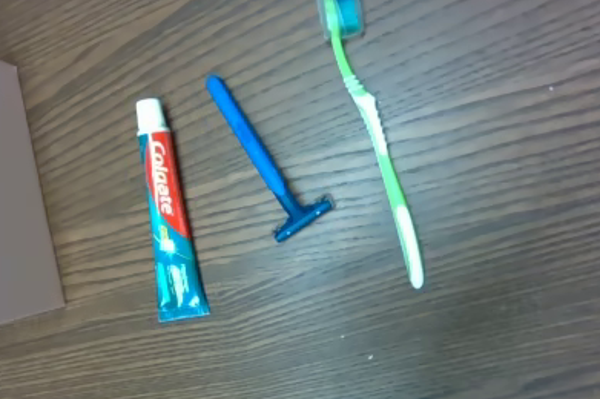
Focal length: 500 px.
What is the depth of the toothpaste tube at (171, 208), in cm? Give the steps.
Physical size ~ 14.4 cm
Edges: (158, 100), (184, 317)
Size in the image = sqrt((184 - 158)**2 + (317 - 100)**2) = 219 px
Distance = focal length * physical size / size in the image = 500 * 14.4 / 219 = 32.9 cm
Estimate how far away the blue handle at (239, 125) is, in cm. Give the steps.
Physical size ~ 9.3 cm
Edges: (209, 76), (285, 198)
Size in the image = sqrt((285 - 209)**2 + (198 - 76)**2) = 144 px
Distance = focal length * physical size / size in the image = 500 * 9.3 / 144 = 32.3 cm
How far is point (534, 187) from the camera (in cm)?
27.6
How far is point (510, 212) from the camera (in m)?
0.281
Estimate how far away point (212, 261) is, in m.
0.338
